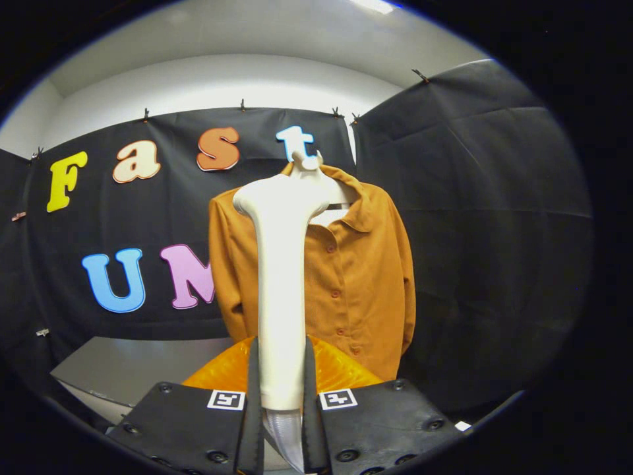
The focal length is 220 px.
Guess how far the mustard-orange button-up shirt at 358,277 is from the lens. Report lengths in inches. About 17.1 inches.
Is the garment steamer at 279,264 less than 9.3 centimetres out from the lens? No.
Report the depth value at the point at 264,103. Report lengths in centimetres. About 97.4 centimetres.
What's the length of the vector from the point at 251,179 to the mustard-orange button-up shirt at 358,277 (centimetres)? About 73.5 centimetres.
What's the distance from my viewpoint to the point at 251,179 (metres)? About 0.923 metres.
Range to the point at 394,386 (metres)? About 0.064 metres.
